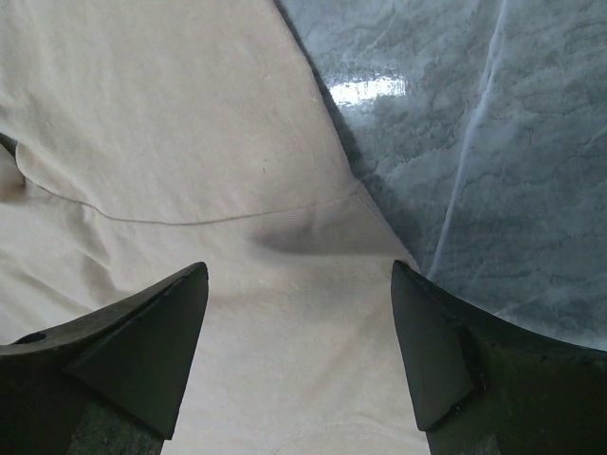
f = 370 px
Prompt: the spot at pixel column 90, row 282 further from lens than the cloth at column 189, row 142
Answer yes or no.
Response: yes

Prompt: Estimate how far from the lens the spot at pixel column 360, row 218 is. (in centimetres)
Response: roughly 15 centimetres

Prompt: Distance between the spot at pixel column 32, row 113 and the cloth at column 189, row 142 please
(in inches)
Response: roughly 4 inches

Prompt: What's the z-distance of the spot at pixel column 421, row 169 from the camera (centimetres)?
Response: roughly 13 centimetres

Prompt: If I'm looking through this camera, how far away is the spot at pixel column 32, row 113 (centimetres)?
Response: roughly 21 centimetres

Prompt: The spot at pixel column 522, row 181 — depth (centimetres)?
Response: roughly 12 centimetres

